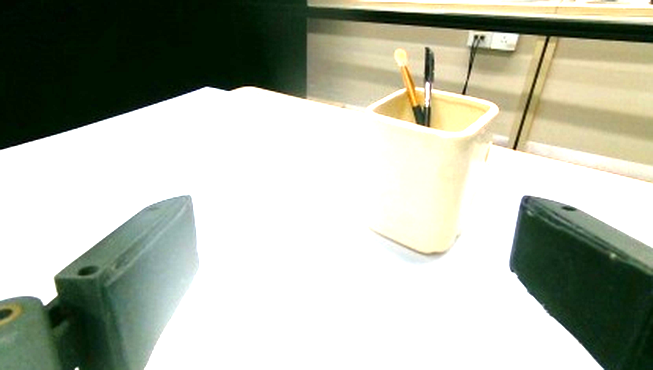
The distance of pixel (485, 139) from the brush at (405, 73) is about 9.0 centimeters.
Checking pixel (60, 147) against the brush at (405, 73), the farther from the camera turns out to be pixel (60, 147).
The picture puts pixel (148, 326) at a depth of 6.8 centimeters.
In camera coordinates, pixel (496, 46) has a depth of 127.2 centimeters.
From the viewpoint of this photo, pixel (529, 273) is 8.4 centimeters away.
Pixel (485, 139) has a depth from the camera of 24.6 centimeters.
